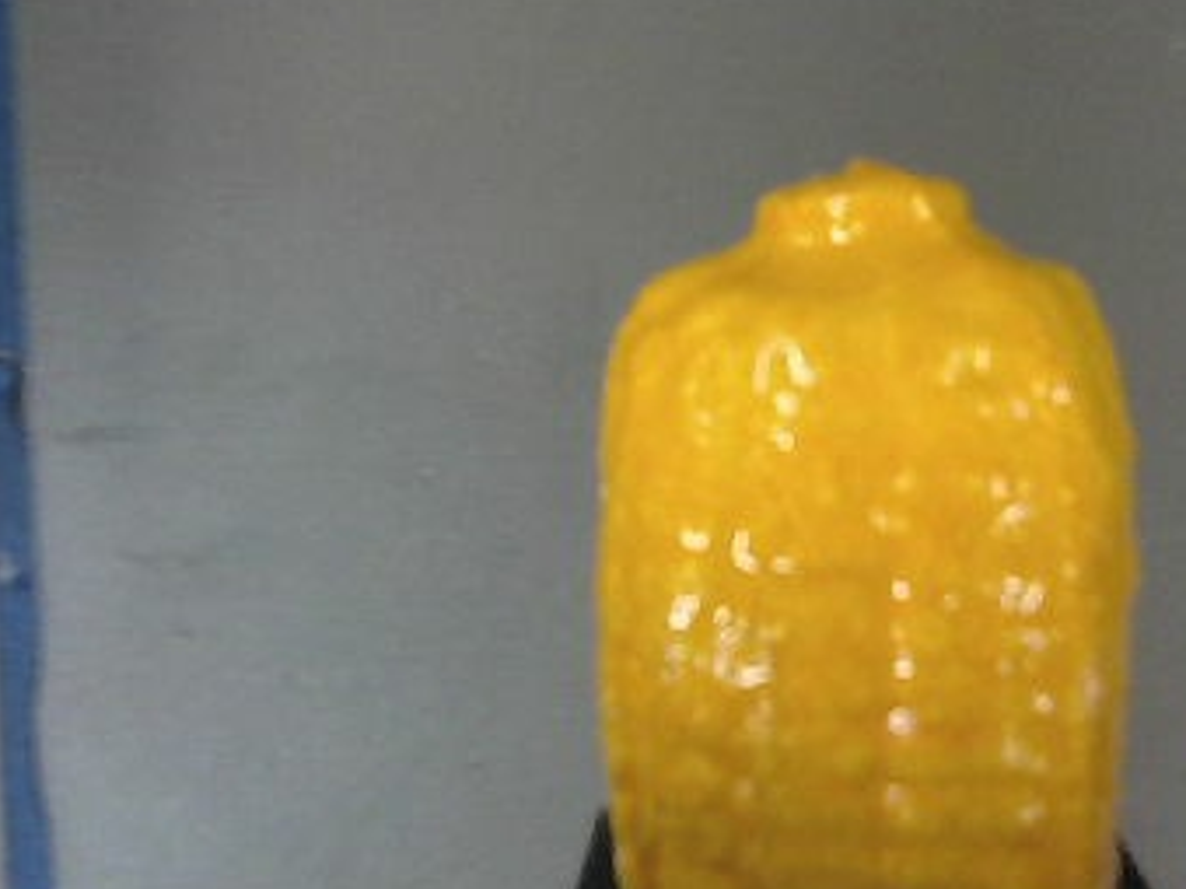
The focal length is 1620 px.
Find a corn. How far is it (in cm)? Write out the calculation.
Position in the image: (865, 579)
Edge pixels: (603, 659), (1124, 659)
Size in the image = 1124 - 603 = 521 px
Actual size ~ 4.0 cm
Depth = focal length * actual size / size in the image = 1620 * 4.0 / 521 = 12.4 cm
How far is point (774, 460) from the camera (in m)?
0.118
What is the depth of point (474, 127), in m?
0.296
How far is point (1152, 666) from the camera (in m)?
0.299
